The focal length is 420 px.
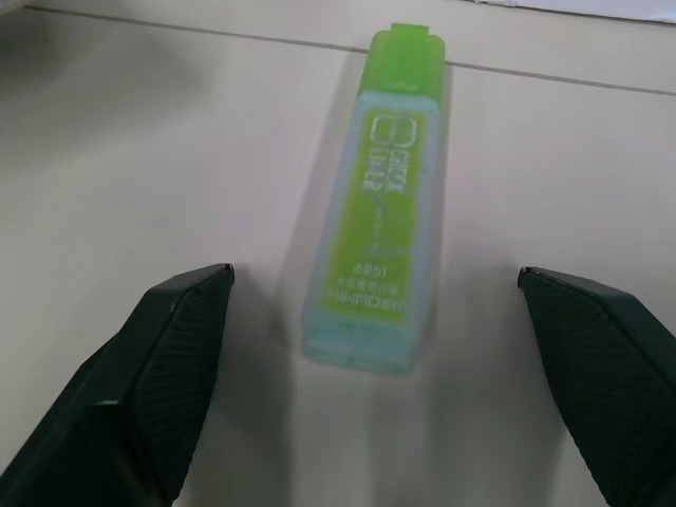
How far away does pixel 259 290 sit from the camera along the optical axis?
100 mm

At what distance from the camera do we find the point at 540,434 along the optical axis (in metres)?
0.084

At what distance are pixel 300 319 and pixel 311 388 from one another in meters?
0.015

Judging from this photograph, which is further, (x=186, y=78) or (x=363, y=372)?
(x=186, y=78)

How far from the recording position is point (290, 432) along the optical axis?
0.084m

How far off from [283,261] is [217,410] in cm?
3.7

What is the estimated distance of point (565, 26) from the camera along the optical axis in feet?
0.548

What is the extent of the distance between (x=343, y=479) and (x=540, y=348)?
0.165 ft

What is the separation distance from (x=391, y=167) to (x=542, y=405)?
6.2 centimetres

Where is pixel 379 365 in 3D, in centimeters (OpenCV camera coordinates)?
(1.0, 2.4, 8.8)

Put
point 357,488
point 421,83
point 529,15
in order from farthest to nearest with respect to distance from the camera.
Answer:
point 529,15
point 421,83
point 357,488

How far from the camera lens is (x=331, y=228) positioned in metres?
0.096

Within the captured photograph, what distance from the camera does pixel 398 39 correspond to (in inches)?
5.17

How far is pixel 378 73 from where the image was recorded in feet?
0.400

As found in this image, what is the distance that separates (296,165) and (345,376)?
0.203 feet

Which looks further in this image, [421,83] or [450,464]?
[421,83]

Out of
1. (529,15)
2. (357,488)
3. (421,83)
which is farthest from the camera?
(529,15)

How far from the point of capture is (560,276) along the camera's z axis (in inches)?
3.34

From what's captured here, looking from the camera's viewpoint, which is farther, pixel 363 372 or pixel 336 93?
pixel 336 93

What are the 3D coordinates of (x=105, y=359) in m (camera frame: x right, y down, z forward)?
(-0.033, 0.016, 0.060)

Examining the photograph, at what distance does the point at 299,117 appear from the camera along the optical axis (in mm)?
133

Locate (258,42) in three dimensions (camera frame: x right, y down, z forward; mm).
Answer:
(-29, -81, 161)

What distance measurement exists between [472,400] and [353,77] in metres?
0.113
